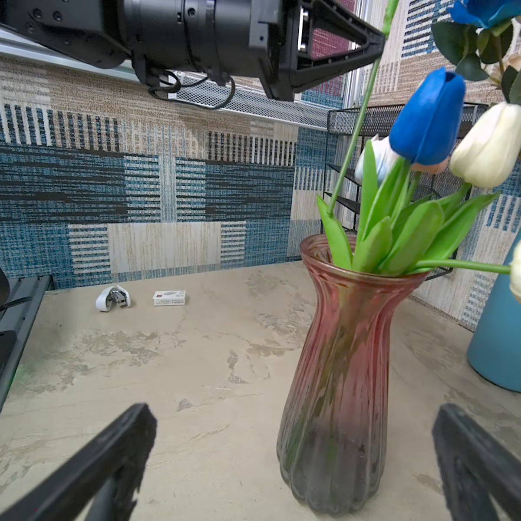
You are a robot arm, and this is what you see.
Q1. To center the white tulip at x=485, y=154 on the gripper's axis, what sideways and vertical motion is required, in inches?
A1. 4.4 to the right, 2.4 up

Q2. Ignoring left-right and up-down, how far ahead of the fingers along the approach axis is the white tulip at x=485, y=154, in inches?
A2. 4.4

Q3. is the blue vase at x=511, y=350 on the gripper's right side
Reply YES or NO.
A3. YES

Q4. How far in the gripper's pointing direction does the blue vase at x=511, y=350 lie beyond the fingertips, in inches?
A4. 9.8

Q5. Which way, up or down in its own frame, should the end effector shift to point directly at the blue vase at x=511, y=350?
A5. down

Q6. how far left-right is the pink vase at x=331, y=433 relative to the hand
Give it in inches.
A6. 1.3 to the right

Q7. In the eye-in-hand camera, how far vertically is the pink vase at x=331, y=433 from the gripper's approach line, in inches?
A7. 5.6 down

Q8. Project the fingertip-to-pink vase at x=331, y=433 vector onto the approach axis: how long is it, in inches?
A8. 3.6

